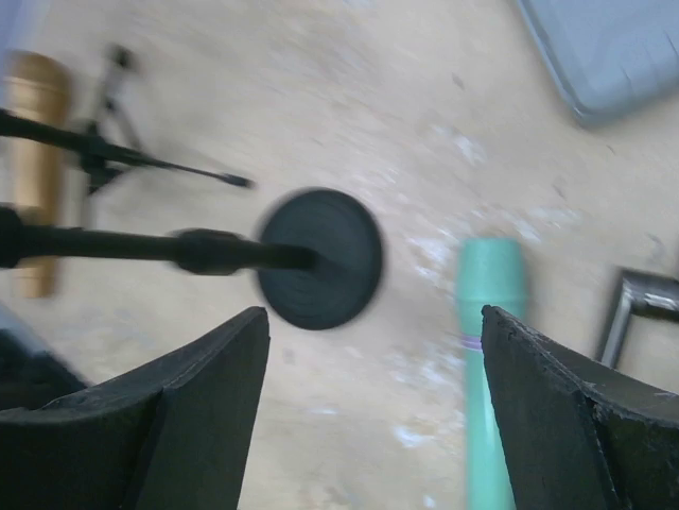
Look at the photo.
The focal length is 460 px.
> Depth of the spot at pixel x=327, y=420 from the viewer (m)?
0.358 meters.
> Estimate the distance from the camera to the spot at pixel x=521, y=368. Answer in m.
0.107 meters.
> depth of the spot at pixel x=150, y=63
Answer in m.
0.444 meters.
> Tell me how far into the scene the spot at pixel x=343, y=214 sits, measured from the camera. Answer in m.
0.351 meters.
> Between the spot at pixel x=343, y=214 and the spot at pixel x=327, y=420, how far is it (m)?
0.160 meters.
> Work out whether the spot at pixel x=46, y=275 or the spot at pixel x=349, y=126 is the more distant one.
The spot at pixel x=46, y=275.
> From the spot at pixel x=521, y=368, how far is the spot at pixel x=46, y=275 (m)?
0.495 meters.
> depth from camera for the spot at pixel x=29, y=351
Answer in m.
0.491 meters.
